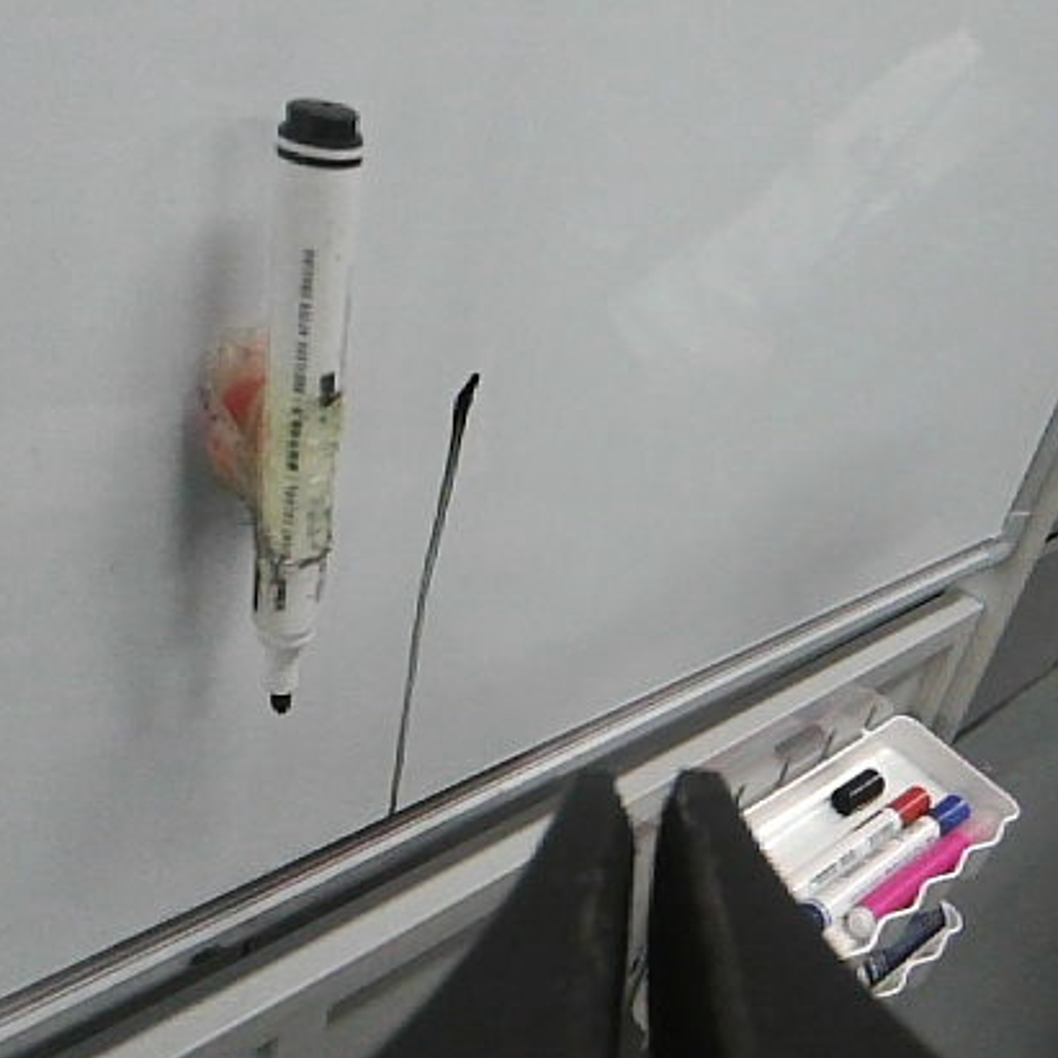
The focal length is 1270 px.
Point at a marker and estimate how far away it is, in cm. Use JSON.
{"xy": [320, 142], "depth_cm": 23.4}
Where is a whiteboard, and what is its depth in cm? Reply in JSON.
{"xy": [765, 217], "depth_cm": 37.5}
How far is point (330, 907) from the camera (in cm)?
40.4
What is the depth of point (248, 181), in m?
0.244
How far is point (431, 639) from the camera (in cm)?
35.8
